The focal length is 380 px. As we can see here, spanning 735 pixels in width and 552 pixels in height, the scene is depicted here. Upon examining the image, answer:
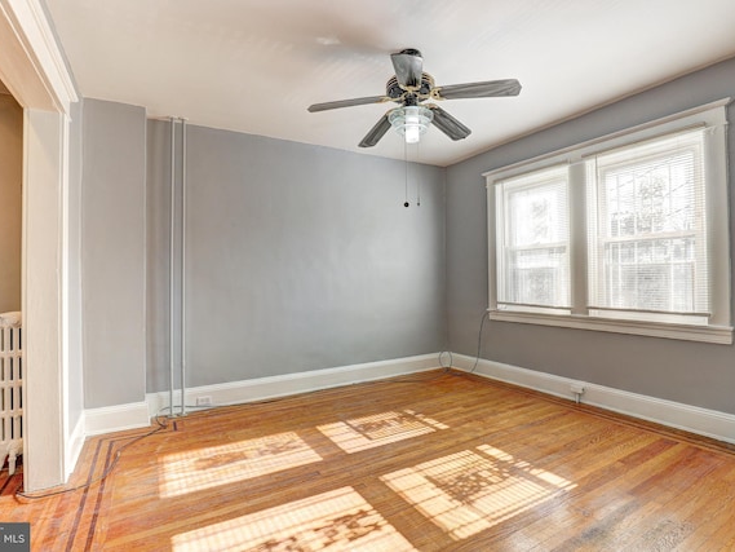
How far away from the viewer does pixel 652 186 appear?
3.09m

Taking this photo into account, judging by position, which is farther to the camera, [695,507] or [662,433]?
[662,433]

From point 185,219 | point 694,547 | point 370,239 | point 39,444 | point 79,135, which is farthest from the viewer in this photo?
point 370,239

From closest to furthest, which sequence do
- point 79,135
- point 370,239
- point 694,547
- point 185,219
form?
point 694,547 < point 79,135 < point 185,219 < point 370,239

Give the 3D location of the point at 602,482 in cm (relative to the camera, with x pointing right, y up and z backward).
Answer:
(133, -117, -221)

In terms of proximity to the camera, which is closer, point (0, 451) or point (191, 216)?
point (0, 451)

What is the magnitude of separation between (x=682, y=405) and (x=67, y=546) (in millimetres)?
3890

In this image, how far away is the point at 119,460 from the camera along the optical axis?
95.1 inches

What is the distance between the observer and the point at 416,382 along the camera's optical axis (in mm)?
4301

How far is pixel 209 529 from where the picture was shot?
178cm

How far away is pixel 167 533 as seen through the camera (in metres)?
1.74

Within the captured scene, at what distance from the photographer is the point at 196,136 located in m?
3.42

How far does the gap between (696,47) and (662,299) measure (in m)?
1.74

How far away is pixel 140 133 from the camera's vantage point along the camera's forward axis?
9.89 ft

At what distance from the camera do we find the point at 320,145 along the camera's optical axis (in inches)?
160

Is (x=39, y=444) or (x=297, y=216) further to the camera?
(x=297, y=216)

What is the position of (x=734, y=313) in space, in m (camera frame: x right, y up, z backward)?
(2.49, -0.25, -2.68)

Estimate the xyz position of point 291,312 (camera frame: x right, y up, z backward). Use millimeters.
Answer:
(-795, -374, -3911)

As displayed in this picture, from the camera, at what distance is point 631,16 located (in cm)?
218

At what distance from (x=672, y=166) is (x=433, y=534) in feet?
10.2

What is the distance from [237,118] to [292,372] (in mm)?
2484

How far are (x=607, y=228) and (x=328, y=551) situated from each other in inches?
128

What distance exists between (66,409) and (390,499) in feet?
6.48
